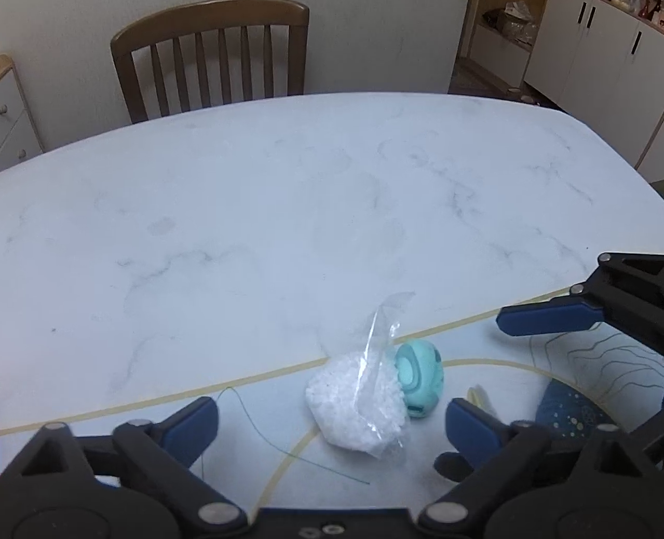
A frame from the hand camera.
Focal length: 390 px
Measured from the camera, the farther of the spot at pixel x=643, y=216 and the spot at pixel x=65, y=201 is the spot at pixel x=643, y=216.
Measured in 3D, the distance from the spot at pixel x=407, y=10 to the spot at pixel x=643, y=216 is 0.916 meters.
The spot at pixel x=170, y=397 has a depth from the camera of 0.180 meters.
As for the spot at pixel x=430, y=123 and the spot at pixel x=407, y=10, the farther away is the spot at pixel x=407, y=10.
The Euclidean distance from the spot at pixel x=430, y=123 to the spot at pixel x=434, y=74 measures 0.918 meters.
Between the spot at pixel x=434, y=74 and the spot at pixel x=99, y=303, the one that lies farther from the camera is the spot at pixel x=434, y=74.
